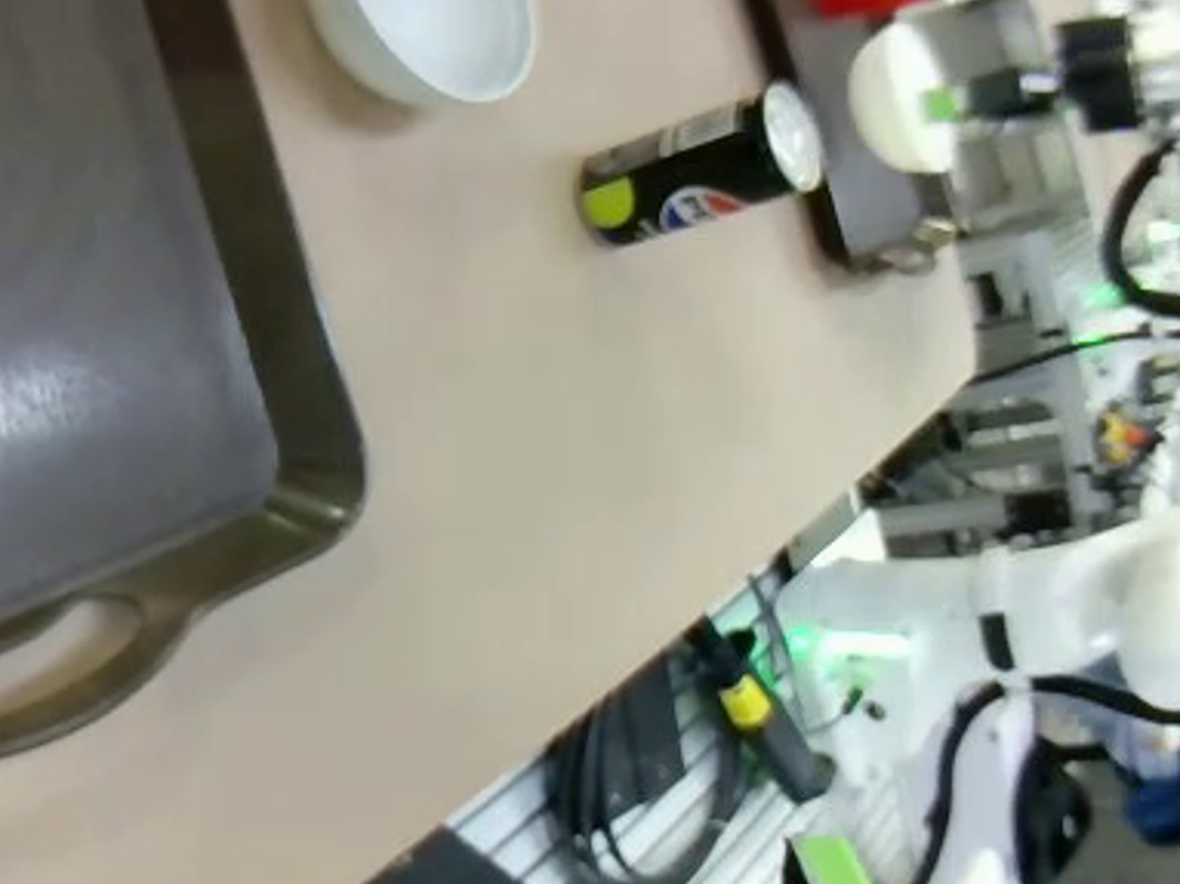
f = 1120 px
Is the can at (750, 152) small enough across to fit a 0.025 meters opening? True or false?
false
